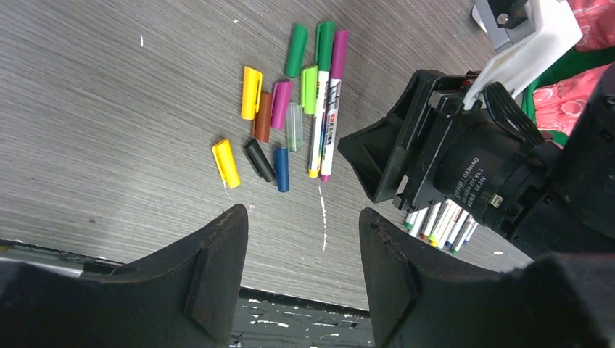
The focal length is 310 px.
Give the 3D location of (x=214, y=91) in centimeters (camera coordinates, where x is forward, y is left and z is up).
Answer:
(25.0, 7.4, 6.7)

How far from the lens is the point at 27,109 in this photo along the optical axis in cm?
20.1

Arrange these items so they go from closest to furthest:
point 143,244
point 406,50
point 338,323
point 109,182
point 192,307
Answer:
point 192,307
point 109,182
point 143,244
point 406,50
point 338,323

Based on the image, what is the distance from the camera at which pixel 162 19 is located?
8.63 inches

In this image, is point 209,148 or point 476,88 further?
point 209,148

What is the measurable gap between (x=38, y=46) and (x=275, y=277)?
0.272 m

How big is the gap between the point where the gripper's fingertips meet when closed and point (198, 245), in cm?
6.3

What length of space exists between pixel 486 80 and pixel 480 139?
0.035 m

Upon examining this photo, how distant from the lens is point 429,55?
1.105ft

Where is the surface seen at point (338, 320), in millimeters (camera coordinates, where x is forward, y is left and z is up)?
(402, -40, -186)

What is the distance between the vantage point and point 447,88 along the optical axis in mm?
190

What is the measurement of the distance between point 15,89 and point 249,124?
154 mm

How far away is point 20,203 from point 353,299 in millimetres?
349

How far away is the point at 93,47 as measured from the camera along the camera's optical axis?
206 millimetres

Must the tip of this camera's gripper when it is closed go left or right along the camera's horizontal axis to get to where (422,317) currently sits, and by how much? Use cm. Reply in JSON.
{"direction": "right", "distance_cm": 2.7}

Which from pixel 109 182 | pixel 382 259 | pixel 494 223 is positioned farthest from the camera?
pixel 109 182

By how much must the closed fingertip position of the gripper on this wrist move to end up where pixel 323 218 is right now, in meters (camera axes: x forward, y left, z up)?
(0.191, -0.020, -0.028)

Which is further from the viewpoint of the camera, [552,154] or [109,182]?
[109,182]

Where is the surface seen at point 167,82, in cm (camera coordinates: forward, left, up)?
(23.3, 10.4, 7.0)

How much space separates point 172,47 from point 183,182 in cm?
10.5

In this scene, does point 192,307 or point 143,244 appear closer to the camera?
point 192,307

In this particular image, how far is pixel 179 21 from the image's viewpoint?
22.4 cm

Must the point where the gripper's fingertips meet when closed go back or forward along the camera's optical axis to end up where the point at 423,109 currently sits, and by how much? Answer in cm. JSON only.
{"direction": "forward", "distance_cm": 4.1}

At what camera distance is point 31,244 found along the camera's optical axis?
0.226m

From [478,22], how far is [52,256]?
17.90 inches

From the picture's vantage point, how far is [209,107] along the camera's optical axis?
0.252 m

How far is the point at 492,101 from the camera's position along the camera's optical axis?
17.7 cm
